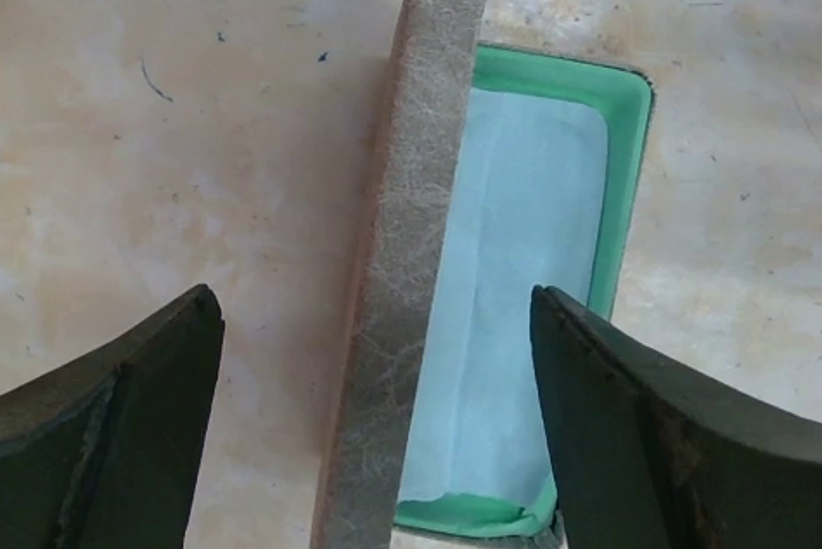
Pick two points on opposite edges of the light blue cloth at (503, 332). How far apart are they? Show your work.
Physical span ≈ 13.5 cm
Edges: (475, 493), (545, 99)
Span in the image = √((545 − 475)² + (493 − 99)²) = 400 px
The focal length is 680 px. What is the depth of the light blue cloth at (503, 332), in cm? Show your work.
Depth = focal length × physical span ÷ span in the image = 680 × 13.5 ÷ 400 = 22.9 cm
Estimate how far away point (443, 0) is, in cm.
14.4
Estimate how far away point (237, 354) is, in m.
0.235
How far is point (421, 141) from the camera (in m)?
0.145
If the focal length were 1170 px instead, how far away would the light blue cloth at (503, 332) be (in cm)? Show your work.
Depth = focal length × physical span ÷ span in the image = 1170 × 13.5 ÷ 400 = 39.5 cm
